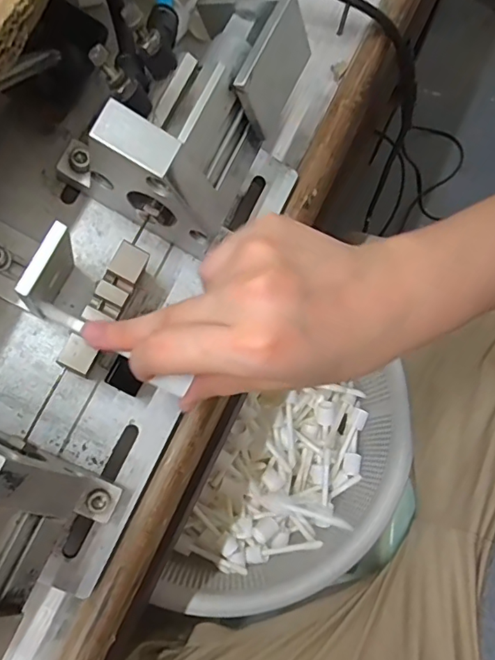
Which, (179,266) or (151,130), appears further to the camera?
(179,266)

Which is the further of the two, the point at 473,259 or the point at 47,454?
the point at 47,454

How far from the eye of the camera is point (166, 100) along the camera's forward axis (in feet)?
0.787

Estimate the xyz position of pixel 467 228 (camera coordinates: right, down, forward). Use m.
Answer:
(0.102, -0.046, 0.235)

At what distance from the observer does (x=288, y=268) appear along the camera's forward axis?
193mm

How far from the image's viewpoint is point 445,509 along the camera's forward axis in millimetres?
388

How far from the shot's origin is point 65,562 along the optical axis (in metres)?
0.248

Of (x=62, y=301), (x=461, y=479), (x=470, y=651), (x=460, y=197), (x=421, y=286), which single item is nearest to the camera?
(x=421, y=286)

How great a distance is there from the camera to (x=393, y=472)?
1.465ft

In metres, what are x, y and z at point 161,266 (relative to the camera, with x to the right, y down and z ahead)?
(-0.050, -0.036, 0.288)

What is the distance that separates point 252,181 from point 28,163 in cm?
12.9

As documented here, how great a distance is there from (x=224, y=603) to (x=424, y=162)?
113.9 cm

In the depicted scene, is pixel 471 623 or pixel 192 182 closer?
pixel 192 182

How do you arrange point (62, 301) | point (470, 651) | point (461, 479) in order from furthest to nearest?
point (461, 479) → point (470, 651) → point (62, 301)

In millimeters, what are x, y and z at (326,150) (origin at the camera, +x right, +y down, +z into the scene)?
(51, -116, 335)

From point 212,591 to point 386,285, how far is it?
34.6cm

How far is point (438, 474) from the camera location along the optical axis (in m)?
0.409

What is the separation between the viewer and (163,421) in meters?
0.274

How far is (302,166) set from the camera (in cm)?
33.5

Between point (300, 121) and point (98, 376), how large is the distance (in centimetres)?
21.8

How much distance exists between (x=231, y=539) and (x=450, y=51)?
1.349 m

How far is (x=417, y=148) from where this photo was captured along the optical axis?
1.234 meters
